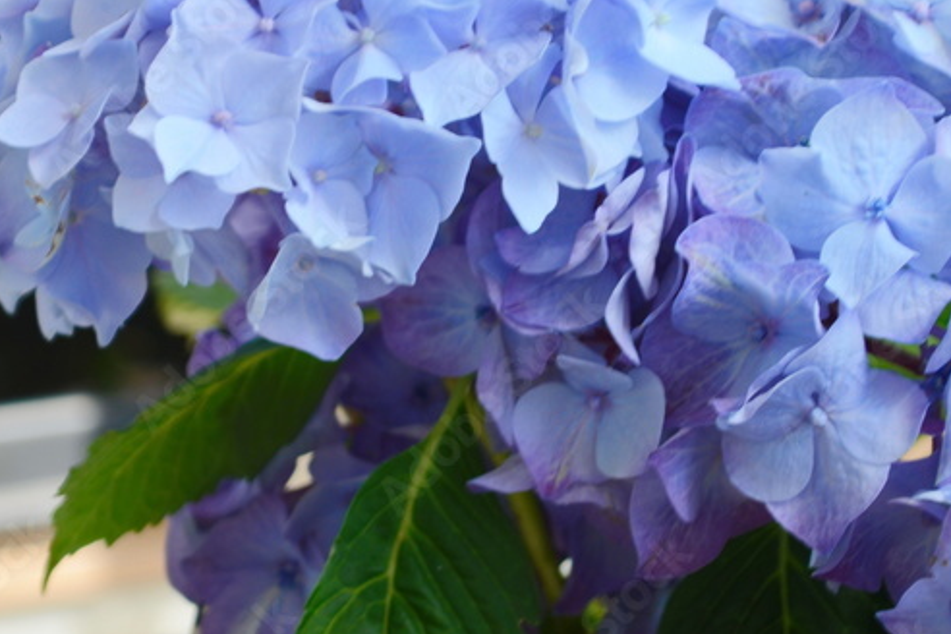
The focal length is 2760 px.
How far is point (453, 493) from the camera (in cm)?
54.6
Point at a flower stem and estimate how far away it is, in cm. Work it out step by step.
Position in the image: (517, 501)
Endpoints: (457, 377), (561, 596)
Size in pixels = √((561 - 457)² + (596 - 377)²) = 242 px
Real size ≈ 5.1 cm
Distance from the camera = focal length × real size / size in pixels = 2760 × 5.1 / 242 = 58.2 cm
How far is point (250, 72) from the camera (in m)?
0.487
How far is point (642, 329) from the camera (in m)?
0.496
